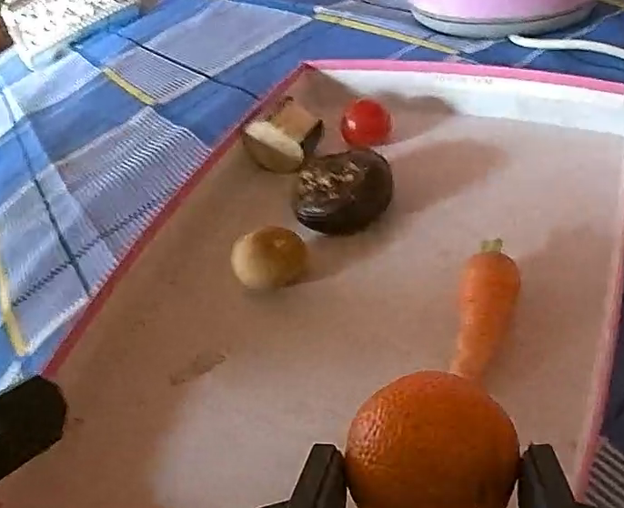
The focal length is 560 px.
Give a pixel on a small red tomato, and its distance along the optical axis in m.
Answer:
(367,121), 0.270 m

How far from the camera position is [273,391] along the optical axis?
0.192 m

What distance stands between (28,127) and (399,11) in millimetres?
344

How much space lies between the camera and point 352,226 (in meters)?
0.232

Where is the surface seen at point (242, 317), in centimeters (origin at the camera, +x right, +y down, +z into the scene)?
(-2.8, 2.5, 22.1)

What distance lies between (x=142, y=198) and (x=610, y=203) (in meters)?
0.243

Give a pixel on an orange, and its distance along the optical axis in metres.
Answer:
(432, 458), 0.101 metres

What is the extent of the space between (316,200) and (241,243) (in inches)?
1.41

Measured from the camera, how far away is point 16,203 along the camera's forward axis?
1.187 feet

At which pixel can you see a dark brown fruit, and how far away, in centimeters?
(346, 194), 22.5 centimeters

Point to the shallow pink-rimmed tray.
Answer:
(612, 258)

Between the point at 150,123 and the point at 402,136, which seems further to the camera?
the point at 150,123

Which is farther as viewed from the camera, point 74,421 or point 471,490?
point 74,421

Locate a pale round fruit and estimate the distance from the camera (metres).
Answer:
(268, 258), 0.212 metres

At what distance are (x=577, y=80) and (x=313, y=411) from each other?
0.195m

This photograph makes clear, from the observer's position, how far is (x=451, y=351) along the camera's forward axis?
183mm

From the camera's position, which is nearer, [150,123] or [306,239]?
[306,239]

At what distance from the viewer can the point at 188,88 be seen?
41.2 cm

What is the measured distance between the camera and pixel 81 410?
207mm

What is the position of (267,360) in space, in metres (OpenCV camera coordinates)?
(-0.017, 0.038, 0.203)

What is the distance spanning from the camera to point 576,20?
1.095 feet

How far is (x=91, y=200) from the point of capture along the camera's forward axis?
32.5 centimetres

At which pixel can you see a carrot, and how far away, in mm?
(489, 312), 173 mm
